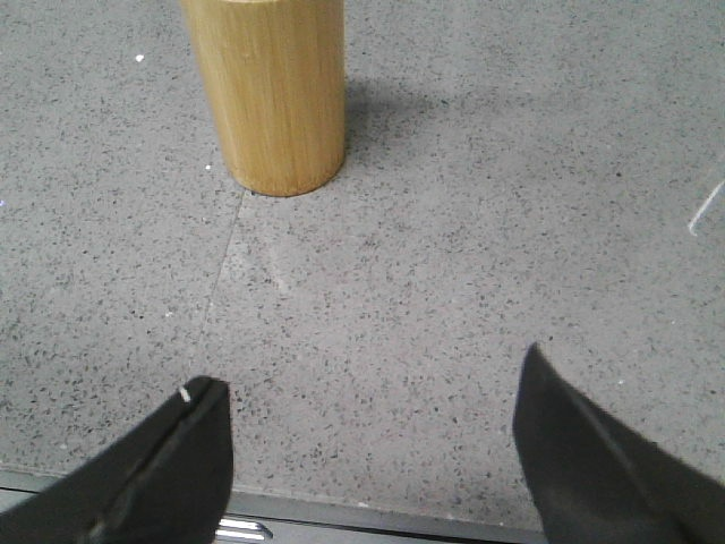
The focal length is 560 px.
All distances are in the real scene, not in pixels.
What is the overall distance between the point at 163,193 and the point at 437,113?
194mm

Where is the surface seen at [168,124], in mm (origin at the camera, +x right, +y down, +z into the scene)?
(-132, -94, 390)

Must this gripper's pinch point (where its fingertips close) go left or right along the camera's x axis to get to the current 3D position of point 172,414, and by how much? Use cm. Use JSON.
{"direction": "left", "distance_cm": 3.4}

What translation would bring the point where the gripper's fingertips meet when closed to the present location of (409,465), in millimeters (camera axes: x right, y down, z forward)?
(21, 65, 146)

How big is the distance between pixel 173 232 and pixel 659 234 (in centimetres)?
29.2

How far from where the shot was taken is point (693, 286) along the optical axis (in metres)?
0.32

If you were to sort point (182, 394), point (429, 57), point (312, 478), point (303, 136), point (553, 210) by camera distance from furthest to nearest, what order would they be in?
point (429, 57) > point (553, 210) > point (303, 136) > point (312, 478) > point (182, 394)

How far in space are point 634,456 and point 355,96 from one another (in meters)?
0.36

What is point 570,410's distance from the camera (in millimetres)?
92

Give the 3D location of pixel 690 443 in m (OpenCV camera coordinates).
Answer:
(0.158, 0.088, 0.267)

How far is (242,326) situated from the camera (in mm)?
303

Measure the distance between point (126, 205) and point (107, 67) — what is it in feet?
0.46

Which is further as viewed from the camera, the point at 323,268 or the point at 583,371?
the point at 323,268

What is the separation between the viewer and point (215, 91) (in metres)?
0.30

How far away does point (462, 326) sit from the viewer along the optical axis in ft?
0.99

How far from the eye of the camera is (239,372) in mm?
288

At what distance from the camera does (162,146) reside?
37.8 centimetres

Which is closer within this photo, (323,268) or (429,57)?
(323,268)

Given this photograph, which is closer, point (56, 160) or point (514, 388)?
point (514, 388)

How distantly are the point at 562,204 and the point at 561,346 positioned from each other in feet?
0.32

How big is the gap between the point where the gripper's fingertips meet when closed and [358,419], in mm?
165

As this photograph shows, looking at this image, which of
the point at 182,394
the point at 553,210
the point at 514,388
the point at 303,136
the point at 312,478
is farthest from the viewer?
the point at 553,210

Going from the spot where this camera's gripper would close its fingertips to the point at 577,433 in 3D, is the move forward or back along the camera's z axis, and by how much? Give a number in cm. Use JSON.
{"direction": "back", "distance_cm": 3.0}

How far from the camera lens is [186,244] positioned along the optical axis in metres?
0.33

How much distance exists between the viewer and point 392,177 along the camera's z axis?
362mm

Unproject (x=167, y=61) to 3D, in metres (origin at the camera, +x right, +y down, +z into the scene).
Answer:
(-0.146, -0.150, 0.428)

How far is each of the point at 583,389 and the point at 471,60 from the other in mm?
262
